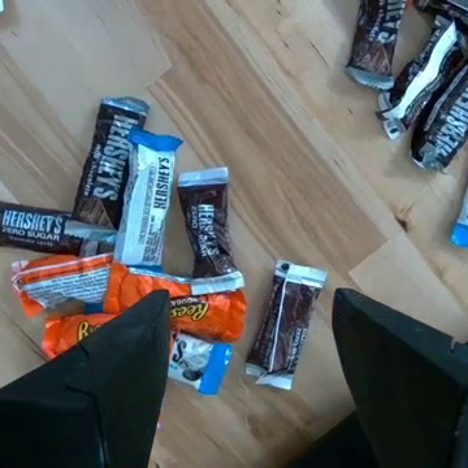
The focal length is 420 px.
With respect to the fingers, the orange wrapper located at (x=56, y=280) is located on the left.
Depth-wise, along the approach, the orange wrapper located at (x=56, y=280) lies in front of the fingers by 12.7 centimetres.
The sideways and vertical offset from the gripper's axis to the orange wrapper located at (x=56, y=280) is 10.6 centimetres left and 5.6 centimetres down.
